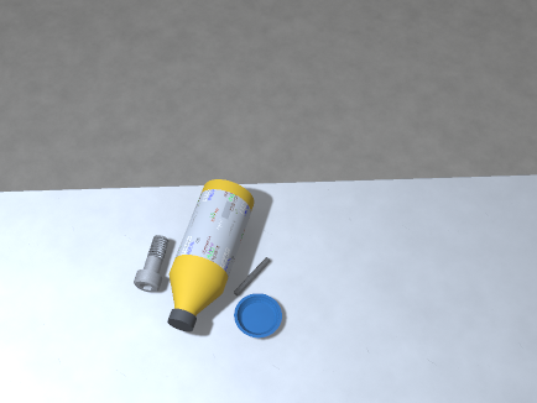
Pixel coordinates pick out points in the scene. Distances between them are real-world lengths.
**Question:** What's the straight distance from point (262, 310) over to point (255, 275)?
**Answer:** 4.5 cm

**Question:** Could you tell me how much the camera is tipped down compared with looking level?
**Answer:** 58°

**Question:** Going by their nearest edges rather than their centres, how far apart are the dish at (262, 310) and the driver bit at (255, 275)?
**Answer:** 0.9 cm

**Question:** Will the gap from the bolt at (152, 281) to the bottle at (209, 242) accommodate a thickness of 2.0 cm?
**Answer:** no

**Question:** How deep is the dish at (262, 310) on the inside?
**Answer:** 0.7 cm

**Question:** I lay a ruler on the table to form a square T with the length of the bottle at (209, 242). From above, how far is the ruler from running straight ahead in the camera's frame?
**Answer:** 74°

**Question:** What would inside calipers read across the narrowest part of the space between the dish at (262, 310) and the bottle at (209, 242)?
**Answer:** 2.2 cm

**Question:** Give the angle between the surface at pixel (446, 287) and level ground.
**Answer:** 0°

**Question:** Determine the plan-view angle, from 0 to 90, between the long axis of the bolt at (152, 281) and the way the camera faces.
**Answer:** 8°

